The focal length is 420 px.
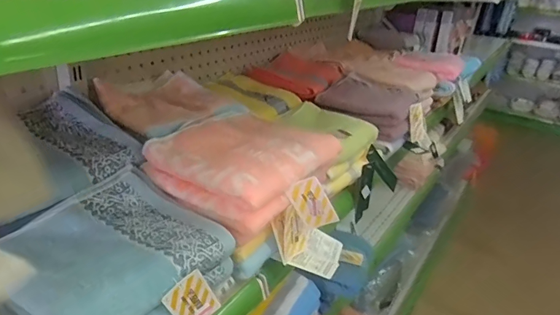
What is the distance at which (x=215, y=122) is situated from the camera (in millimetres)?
550

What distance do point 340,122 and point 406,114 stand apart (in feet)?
0.490

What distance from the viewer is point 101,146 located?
0.485 meters

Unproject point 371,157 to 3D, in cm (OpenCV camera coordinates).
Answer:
(15.4, 0.1, 72.6)

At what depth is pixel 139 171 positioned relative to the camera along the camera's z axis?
475 millimetres

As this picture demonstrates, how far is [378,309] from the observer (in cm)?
128.8

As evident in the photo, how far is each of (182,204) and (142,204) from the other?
44 millimetres

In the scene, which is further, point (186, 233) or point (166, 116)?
point (166, 116)

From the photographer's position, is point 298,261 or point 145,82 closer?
point 298,261

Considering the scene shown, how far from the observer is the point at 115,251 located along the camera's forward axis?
355 millimetres

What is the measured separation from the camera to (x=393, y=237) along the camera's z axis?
157.6cm

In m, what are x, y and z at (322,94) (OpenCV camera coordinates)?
(0.080, -0.121, 0.813)

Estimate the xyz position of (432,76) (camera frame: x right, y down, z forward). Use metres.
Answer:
(0.391, -0.209, 1.117)

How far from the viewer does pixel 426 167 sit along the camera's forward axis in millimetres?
1458

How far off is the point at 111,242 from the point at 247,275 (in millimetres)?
162

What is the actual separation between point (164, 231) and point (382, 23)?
4.502 feet

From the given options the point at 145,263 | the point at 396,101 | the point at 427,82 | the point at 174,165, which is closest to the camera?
the point at 145,263

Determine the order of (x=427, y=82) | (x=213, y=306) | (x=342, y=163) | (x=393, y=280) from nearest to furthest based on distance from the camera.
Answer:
(x=213, y=306) < (x=342, y=163) < (x=427, y=82) < (x=393, y=280)

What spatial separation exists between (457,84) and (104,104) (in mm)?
973

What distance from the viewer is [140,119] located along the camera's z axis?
585 mm

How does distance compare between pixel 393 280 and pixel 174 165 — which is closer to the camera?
pixel 174 165

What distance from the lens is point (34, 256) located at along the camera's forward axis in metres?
0.343

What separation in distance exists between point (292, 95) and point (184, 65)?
22.2cm
